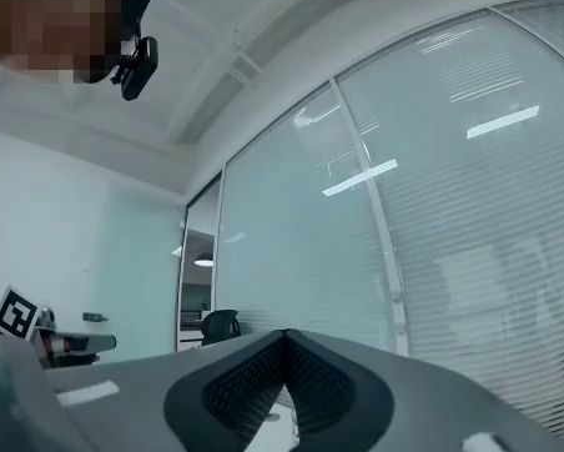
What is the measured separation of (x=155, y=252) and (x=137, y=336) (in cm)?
87.0

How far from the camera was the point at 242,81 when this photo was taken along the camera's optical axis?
6.036 ft

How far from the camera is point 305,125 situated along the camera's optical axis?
101.9 centimetres

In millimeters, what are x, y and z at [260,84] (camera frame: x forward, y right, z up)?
(1718, -235, 1473)

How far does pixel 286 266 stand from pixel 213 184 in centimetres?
137.8

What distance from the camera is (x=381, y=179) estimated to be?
0.629 meters

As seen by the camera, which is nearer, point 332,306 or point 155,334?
point 332,306

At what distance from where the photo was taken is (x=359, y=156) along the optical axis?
0.714 m

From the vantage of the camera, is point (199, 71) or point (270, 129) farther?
point (199, 71)

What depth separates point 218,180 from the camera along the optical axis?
1.805 m

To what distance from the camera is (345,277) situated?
63.4cm

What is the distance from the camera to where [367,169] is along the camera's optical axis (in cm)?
67.7

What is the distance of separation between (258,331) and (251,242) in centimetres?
48.0

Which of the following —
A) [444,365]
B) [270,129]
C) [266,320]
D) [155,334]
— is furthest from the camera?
[155,334]

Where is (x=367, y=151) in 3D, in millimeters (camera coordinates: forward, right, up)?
(698, 342, 304)

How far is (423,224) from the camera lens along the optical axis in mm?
492

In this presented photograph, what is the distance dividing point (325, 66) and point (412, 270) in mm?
1365

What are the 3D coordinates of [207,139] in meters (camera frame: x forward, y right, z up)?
(2.348, -0.996, 1.170)

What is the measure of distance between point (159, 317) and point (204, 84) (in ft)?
8.330

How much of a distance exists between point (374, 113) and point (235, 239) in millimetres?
1031

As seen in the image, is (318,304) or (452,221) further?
(318,304)

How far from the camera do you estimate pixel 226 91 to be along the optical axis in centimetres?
210.3

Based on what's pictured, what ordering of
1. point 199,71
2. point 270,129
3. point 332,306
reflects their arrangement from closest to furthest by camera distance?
point 332,306
point 270,129
point 199,71
